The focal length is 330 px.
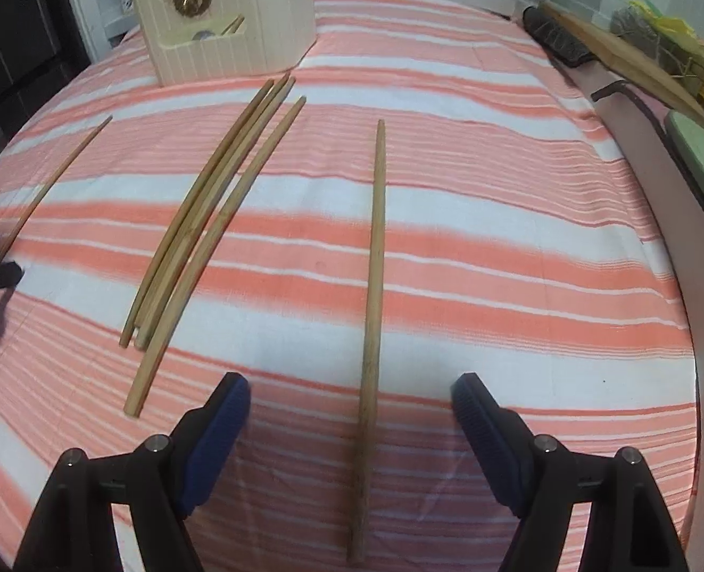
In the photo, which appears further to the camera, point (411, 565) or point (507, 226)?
point (507, 226)

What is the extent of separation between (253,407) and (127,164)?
0.669ft

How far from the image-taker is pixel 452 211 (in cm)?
16.0

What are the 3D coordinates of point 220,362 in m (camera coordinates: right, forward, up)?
(-0.053, 0.122, -0.031)

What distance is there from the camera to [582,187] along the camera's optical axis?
0.17 metres

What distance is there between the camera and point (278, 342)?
0.416 feet

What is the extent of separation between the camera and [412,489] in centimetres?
9.8

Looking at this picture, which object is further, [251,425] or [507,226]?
[507,226]

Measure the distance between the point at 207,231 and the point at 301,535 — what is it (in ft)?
0.48

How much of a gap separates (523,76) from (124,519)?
42.4 centimetres

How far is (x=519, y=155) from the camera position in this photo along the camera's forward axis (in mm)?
184

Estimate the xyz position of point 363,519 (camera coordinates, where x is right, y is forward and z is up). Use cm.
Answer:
(0.4, 9.2, -8.1)

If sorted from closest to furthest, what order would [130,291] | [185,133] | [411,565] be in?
[411,565], [130,291], [185,133]

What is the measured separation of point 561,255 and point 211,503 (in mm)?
195

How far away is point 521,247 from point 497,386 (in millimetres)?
73

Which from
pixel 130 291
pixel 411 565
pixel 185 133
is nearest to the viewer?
pixel 411 565

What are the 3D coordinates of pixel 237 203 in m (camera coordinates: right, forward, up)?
(-0.061, 0.162, 0.044)

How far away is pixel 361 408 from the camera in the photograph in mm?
114

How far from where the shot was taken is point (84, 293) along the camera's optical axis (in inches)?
5.38

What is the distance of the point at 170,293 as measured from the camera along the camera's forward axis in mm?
139

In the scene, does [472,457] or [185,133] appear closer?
[472,457]

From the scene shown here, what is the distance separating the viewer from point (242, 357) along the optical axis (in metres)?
0.12

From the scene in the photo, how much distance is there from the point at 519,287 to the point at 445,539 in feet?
0.37
